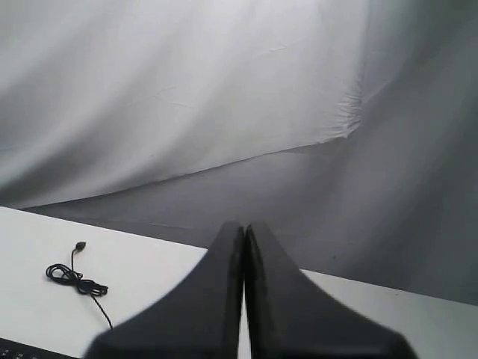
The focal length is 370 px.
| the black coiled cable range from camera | 62.0 cm |
